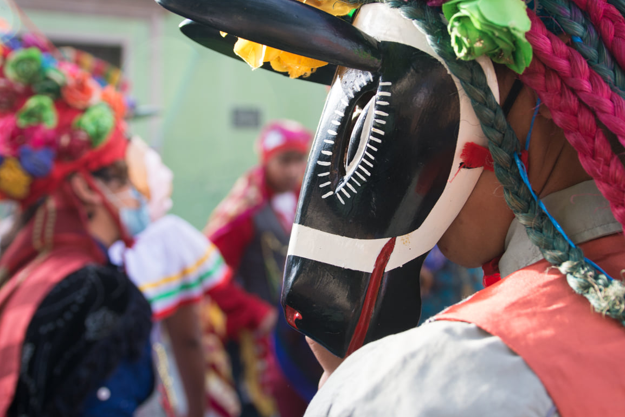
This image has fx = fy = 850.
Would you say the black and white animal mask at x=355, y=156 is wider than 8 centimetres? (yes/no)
Yes.
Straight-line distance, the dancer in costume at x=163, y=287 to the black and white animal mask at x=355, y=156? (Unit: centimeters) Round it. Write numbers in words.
One hundred twenty centimetres.
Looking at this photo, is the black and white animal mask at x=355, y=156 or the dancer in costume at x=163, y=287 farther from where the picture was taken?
The dancer in costume.
